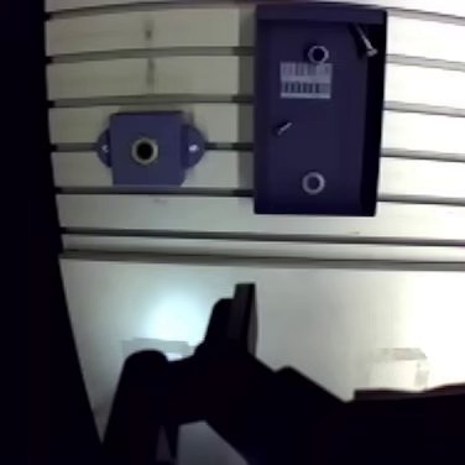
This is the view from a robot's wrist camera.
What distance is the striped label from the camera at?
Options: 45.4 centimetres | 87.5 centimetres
45.4 centimetres
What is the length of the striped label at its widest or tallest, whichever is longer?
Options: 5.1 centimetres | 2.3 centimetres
5.1 centimetres
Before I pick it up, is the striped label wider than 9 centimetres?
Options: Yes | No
No
